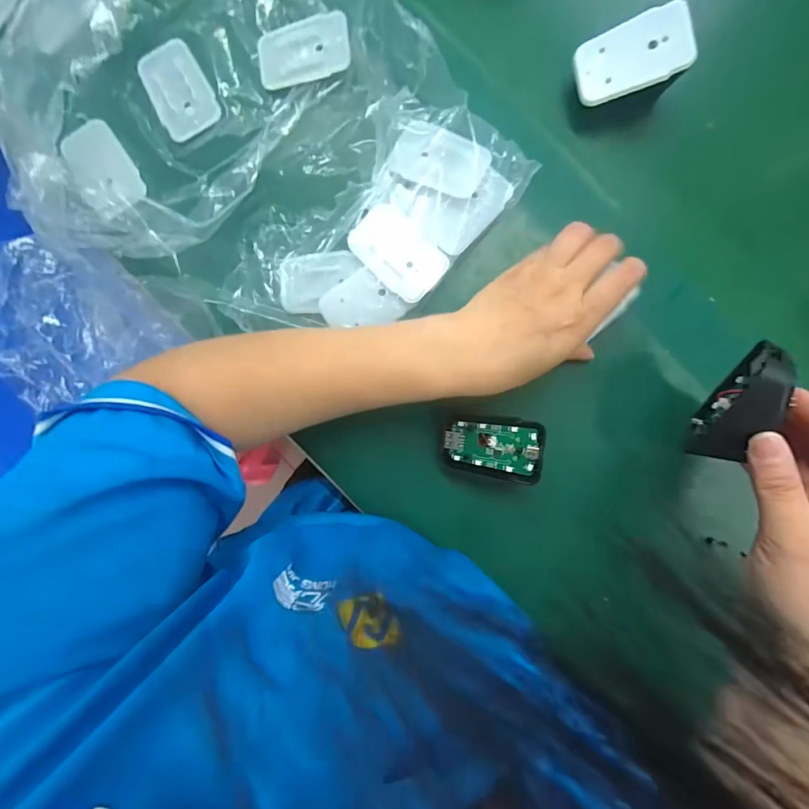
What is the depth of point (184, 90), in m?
0.31
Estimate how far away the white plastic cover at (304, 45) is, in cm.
30.4
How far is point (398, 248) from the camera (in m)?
0.30
